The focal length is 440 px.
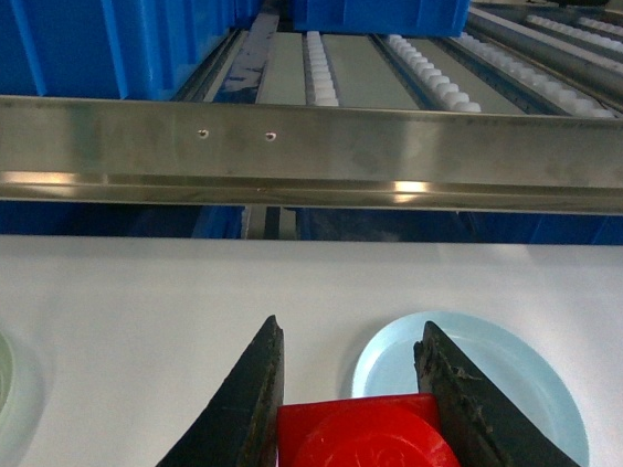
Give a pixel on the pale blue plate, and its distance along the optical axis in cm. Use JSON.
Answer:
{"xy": [506, 372], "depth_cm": 39.8}

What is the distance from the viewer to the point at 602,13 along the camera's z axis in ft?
3.626

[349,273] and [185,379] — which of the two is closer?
[185,379]

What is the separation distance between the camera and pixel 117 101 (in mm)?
353

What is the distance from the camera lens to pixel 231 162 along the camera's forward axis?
0.393m

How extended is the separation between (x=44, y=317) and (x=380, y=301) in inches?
12.57

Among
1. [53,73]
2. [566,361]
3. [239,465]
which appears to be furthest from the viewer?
[566,361]

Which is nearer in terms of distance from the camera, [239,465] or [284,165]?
[239,465]

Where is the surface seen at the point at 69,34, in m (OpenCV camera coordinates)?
(-0.179, -0.147, 0.326)

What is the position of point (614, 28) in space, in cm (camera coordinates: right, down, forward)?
(68.4, -46.5, 100.5)

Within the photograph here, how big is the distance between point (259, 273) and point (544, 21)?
1000 millimetres

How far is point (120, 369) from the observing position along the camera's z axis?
1.235 ft

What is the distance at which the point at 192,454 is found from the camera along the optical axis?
6.3 centimetres

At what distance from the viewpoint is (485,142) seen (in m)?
0.398

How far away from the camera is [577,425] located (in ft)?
1.164

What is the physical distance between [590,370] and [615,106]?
339mm

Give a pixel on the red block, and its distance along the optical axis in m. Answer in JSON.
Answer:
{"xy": [362, 444], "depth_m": 0.070}

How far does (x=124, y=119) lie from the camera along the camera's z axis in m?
0.362

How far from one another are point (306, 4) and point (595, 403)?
2.307 ft
